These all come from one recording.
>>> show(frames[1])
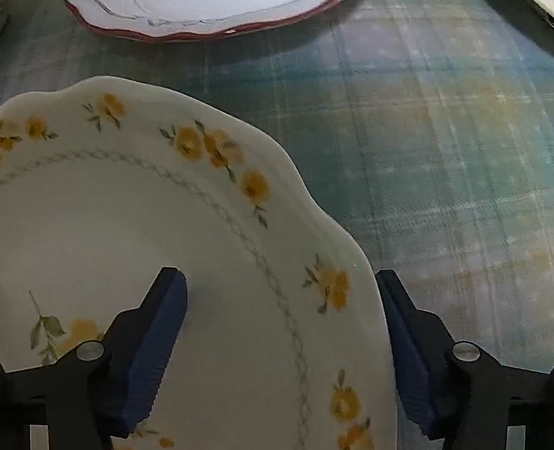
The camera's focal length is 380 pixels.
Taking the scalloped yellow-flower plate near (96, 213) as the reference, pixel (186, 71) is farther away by 31 millimeters.
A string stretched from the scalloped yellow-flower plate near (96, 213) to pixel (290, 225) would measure 76 millimeters.
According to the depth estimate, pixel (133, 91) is 119 millimeters from the camera.
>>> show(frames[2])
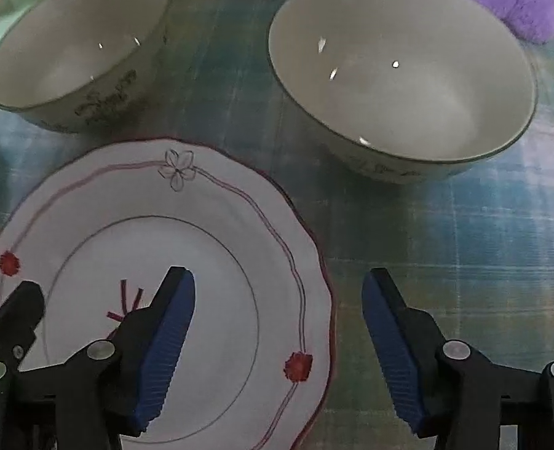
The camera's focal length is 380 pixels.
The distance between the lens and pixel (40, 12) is 191 millimeters.
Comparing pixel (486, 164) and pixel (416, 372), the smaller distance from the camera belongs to pixel (416, 372).
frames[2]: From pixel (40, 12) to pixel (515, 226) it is 329 millimeters.
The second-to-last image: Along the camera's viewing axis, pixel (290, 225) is 109 millimeters out.
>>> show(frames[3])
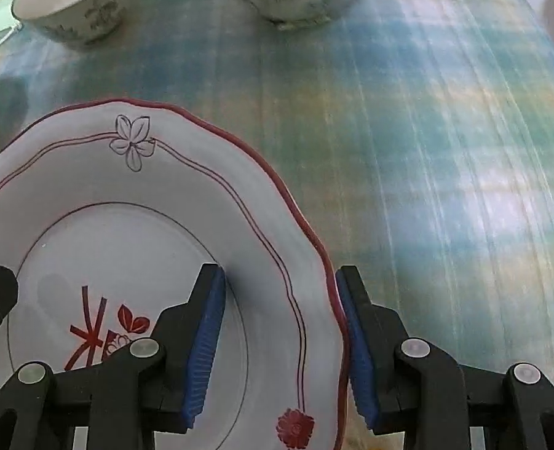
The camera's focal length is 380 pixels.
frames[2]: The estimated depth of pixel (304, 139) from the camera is 212 millimeters.
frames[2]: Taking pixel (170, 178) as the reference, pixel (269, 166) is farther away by 28 millimeters.
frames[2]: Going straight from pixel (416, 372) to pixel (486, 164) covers 170 millimeters.
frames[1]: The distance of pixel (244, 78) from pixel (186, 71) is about 29 millimeters.
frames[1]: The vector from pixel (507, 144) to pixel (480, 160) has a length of 19 millimeters.
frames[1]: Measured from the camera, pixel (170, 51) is 167 millimeters away.
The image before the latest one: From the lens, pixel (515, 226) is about 182 millimeters away.
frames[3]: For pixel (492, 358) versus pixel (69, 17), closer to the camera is pixel (492, 358).
